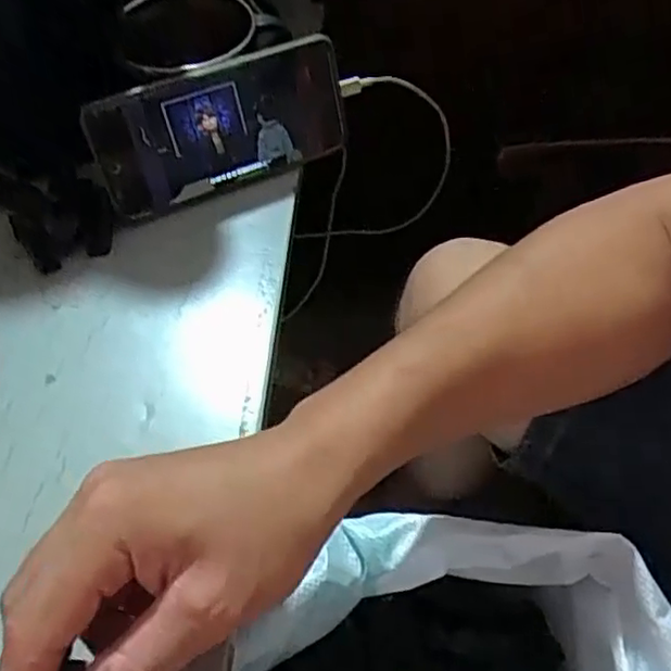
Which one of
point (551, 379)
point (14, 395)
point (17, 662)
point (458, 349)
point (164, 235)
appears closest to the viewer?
point (17, 662)

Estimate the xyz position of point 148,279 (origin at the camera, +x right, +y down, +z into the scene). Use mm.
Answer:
(-112, -33, 414)

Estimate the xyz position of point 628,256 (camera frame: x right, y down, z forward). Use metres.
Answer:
(0.143, -0.038, 0.337)

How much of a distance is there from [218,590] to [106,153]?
0.906ft

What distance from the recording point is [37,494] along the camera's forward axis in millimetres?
337

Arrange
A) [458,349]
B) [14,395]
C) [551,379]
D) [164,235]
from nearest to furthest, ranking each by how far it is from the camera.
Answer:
[458,349]
[551,379]
[14,395]
[164,235]

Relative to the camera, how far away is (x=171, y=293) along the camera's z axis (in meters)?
0.410

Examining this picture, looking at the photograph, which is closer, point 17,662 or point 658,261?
point 17,662

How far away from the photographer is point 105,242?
42.5cm

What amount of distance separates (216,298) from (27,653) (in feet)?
0.736

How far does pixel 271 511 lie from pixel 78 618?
71 millimetres

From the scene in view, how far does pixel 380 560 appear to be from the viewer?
38.6 centimetres

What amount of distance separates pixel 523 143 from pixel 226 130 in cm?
22.9

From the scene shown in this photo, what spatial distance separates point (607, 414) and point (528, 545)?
0.086 meters

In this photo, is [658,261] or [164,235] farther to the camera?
[164,235]

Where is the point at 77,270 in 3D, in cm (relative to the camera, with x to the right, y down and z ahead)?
(-15.6, -3.9, 41.9)

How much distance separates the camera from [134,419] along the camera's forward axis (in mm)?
361

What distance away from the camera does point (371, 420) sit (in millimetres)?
274

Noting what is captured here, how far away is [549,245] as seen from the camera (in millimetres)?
344

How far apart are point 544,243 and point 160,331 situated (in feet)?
0.708

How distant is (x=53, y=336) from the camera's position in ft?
1.283

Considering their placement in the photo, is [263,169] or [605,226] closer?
[605,226]

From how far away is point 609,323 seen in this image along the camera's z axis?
33.0cm
